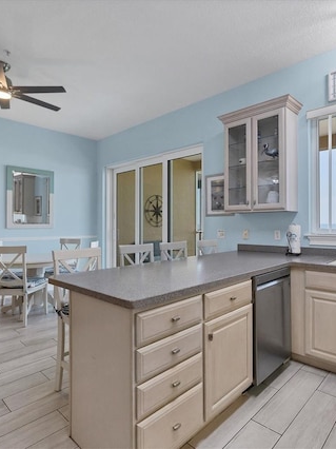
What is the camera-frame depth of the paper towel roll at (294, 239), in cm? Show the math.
Edges: (294, 223), (294, 254)
Real span parallel to the image plane ≈ 29.5 cm
Span in pixels = 254 - 223 = 31 px
Focal length ≈ 290 px
Distance = focal length · real span / span in pixels = 290 · 29.5 / 31 = 276.0 cm
